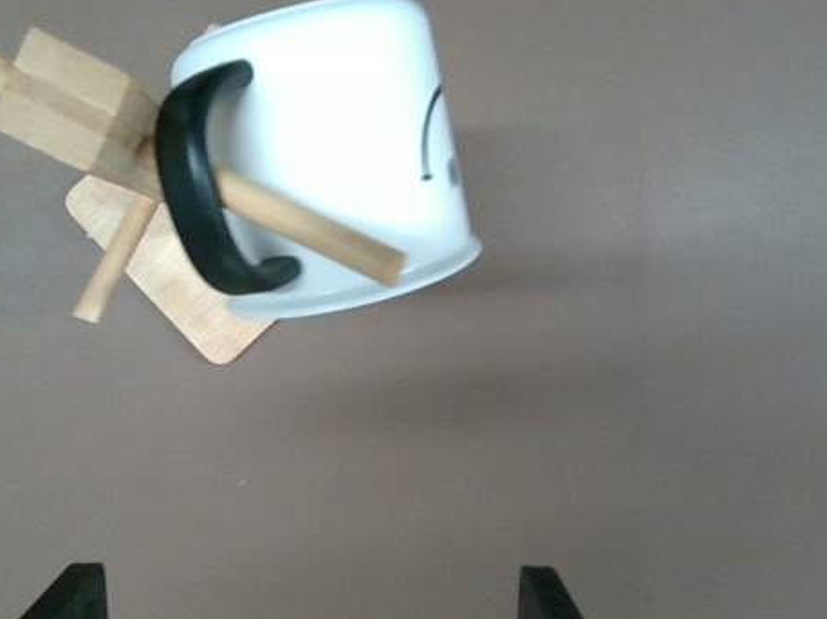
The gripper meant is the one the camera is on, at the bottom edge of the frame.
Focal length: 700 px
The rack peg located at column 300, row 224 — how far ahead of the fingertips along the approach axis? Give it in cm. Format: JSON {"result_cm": 2.3}
